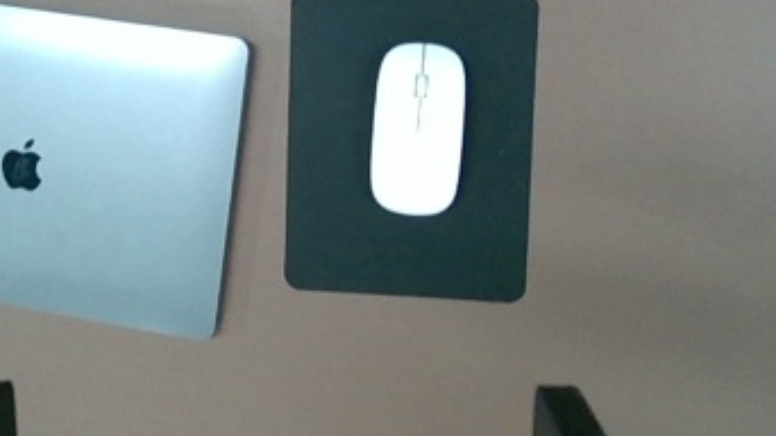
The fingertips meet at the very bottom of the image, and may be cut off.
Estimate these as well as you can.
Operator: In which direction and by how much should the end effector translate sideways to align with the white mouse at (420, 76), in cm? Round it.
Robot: 7 cm to the right
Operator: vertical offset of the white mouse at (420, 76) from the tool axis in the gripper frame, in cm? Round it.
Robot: 4 cm up
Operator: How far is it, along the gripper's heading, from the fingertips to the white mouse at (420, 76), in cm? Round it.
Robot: about 42 cm
